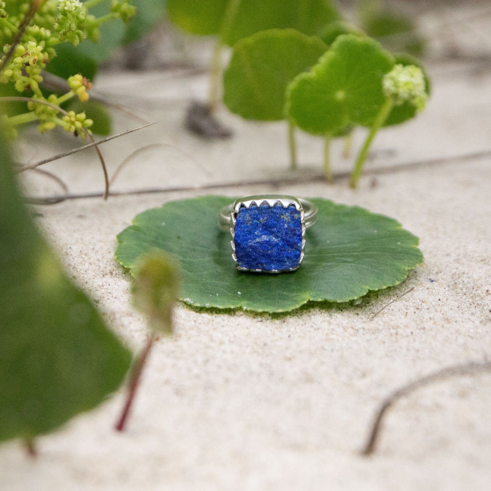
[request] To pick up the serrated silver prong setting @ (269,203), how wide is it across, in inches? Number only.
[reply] 0.6
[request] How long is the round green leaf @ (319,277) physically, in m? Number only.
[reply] 0.066
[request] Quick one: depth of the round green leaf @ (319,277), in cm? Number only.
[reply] 15.9
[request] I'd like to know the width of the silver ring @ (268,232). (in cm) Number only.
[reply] 2.0
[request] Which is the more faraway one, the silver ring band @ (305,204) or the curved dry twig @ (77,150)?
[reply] silver ring band
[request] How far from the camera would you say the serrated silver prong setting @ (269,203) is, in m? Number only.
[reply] 0.162
